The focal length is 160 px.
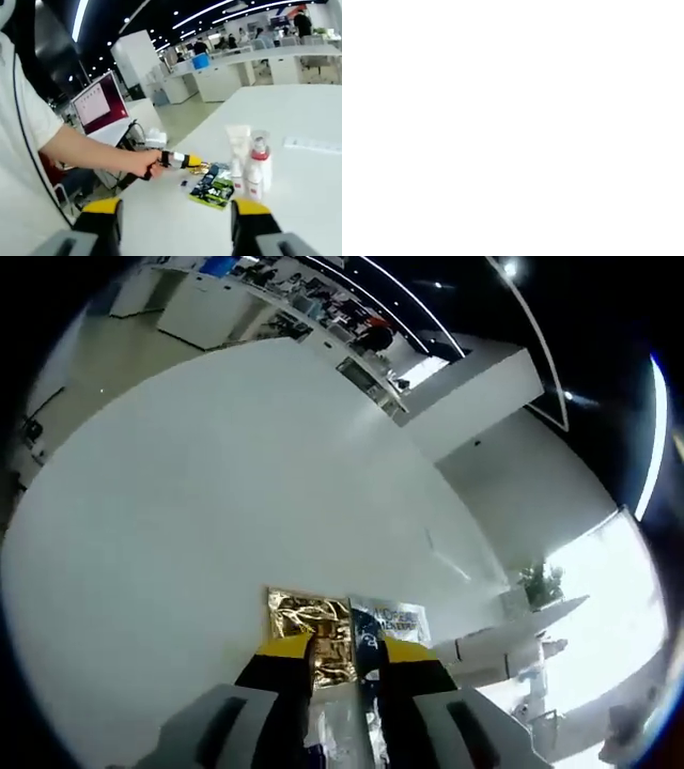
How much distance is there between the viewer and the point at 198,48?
4658 mm

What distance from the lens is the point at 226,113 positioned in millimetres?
824

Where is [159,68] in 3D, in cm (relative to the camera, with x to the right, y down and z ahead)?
(-33.6, -171.7, 425.8)

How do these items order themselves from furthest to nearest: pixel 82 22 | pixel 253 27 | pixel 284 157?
pixel 253 27 > pixel 82 22 > pixel 284 157

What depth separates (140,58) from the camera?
4.564m

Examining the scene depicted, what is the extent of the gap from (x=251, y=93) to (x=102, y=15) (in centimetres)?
377.9

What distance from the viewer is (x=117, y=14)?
3039 mm

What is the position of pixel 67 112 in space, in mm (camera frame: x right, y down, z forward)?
(-3390, -530, 4256)

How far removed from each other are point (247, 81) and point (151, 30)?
4.020 m

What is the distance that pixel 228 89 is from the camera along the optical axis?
2936 mm

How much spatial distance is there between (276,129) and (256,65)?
485.1cm

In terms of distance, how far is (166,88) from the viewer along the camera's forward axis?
14.365ft

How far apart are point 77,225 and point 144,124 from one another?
2.239 m

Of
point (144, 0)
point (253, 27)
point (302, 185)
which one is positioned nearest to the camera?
point (302, 185)

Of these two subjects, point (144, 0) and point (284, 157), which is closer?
point (284, 157)

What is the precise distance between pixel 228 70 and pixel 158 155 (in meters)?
2.759

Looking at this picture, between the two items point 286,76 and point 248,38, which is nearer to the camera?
point 286,76

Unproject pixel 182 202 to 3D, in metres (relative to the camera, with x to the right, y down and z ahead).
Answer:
(0.035, 0.232, 0.441)

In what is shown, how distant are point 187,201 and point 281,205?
0.903 ft

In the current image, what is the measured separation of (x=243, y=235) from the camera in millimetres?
62

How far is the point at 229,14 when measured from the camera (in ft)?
14.608

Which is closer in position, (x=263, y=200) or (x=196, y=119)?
(x=263, y=200)

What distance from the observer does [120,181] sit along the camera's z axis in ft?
6.675
